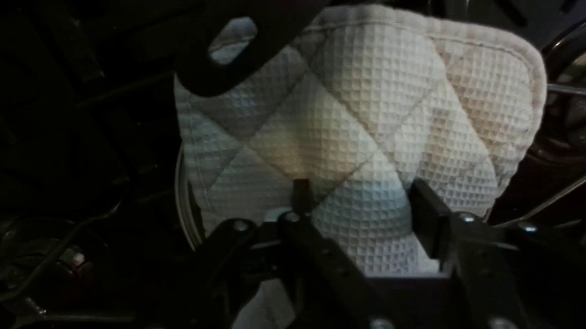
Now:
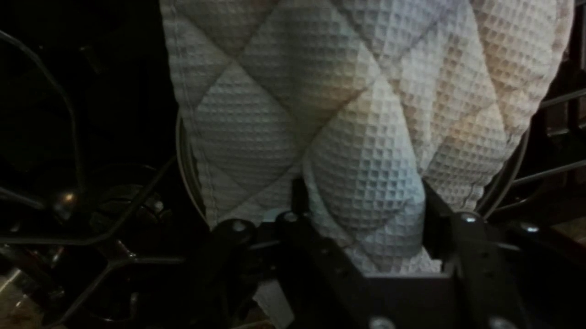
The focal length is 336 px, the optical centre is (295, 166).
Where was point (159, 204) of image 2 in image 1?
[79, 256]
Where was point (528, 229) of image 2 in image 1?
on the gripper
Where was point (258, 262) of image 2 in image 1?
on the gripper
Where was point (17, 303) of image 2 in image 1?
out of view
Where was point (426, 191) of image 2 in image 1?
moved
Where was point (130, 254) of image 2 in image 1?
[39, 310]
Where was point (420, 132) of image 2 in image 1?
hidden
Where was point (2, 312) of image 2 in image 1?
out of view
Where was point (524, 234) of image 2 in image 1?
on the gripper
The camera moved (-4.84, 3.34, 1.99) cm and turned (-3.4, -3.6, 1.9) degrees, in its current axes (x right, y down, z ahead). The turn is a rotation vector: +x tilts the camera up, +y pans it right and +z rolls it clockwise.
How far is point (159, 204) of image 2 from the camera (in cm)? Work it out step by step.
In image 1: (79, 256)
Lens distortion: small
Corrected for the turn = (79, 256) rotated by (3.4, 3.6, -1.9) degrees = (113, 238)
Parallax in x = 113 - 159 = -46 px
Pixels from centre = 113 - 295 = -182 px
Depth = (focal length * move right - pixels from centre * move ahead) / parallax = (336 * (-4.84) - (-182) * 1.99) / (-46) = (-1626.24 - (-362.18)) / (-46) = -1264.06 / (-46) = 27.5 cm
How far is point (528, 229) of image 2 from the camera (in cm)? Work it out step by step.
In image 1: it moves with the camera, so can't triangulate
Estimated depth: about 11.6 cm
